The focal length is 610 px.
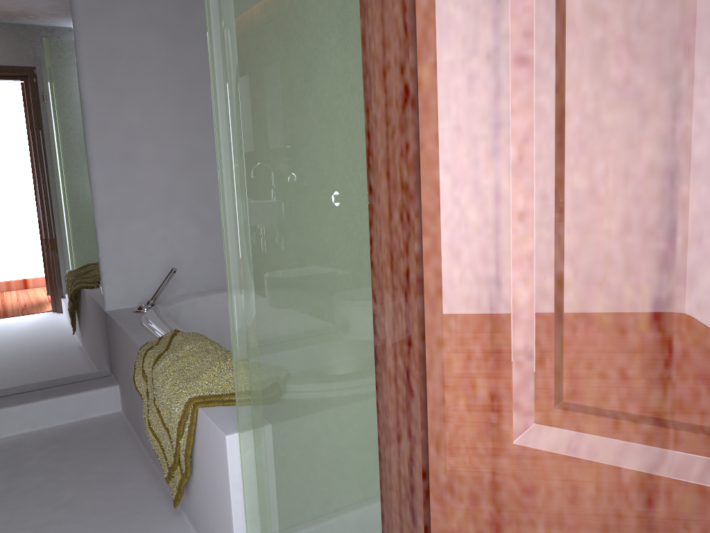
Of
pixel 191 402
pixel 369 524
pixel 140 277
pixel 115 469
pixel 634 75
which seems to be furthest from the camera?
pixel 140 277

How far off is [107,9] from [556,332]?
2964 mm

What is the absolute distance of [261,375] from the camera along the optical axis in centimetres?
140

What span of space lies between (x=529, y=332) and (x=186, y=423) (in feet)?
4.70

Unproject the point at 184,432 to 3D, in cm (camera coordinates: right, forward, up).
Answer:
(-49, 176, -47)

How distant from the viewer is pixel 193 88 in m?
3.10

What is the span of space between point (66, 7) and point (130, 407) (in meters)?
1.80

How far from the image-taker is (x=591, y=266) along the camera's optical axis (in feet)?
1.60

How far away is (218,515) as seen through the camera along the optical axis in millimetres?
1630

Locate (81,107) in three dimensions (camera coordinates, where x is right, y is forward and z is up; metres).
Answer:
(-1.26, 2.83, 0.73)

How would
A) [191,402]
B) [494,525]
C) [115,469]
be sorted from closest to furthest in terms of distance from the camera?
[494,525]
[191,402]
[115,469]

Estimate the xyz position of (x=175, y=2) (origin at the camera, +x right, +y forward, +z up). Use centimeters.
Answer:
(-88, 301, 129)

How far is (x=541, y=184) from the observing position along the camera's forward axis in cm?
50

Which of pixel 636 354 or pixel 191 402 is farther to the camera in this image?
pixel 191 402

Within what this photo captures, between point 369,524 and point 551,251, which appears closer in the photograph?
point 551,251

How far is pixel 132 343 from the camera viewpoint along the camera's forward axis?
8.03ft

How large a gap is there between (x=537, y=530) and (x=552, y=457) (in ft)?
0.24

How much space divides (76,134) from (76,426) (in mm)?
1322

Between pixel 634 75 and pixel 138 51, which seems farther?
pixel 138 51

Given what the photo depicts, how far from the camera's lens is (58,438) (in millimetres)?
2630

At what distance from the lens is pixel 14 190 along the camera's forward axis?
2.73 m

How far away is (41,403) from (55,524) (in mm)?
906

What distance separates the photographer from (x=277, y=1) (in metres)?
1.10
